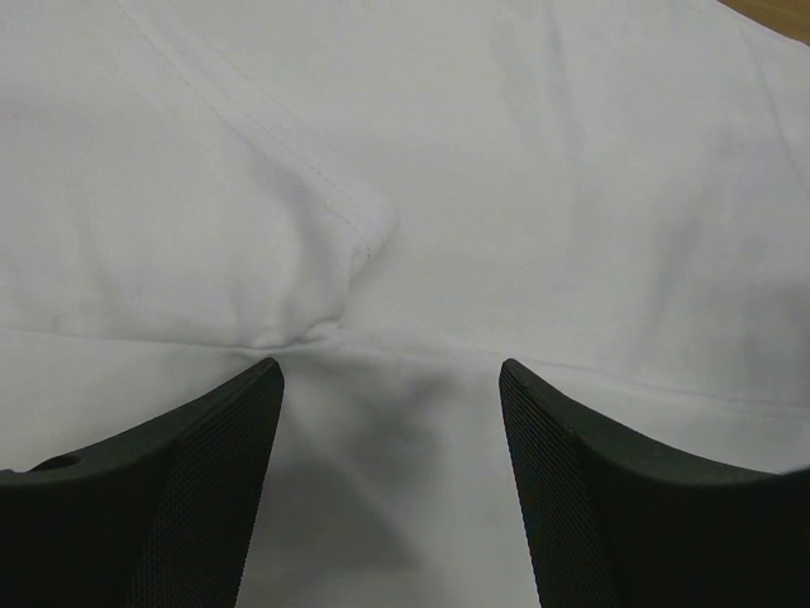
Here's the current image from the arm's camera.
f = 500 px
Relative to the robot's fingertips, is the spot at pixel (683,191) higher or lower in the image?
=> higher
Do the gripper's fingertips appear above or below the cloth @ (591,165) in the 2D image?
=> below
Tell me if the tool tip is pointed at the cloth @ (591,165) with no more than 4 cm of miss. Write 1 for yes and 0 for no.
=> 0
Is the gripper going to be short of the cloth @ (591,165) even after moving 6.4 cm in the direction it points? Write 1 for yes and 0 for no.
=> 1
